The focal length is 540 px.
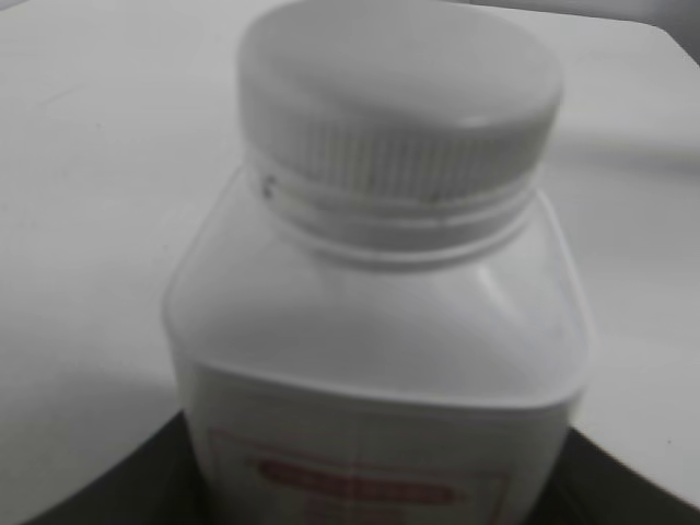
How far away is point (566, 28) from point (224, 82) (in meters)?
0.33

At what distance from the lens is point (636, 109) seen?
0.35m

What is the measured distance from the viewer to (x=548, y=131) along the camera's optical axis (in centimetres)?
31.2

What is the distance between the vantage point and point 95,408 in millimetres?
147

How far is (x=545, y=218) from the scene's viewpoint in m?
0.25

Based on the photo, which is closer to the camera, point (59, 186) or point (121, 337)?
point (121, 337)

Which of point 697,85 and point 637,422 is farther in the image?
point 697,85

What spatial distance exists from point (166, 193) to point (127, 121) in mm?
75

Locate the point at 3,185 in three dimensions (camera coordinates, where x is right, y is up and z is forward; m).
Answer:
(-0.146, 0.025, 0.229)

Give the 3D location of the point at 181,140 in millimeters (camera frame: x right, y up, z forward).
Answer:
(-84, 52, 269)

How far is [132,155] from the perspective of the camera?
0.26 metres

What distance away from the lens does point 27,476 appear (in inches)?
5.15

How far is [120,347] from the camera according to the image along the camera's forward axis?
0.536ft

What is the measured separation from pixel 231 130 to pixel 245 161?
33 millimetres

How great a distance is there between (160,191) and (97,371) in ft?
0.32

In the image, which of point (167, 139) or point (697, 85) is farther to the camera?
point (697, 85)

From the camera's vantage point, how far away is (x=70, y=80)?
0.32m

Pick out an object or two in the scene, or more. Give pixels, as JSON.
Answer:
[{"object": "ribbed white cap", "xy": [399, 92]}]
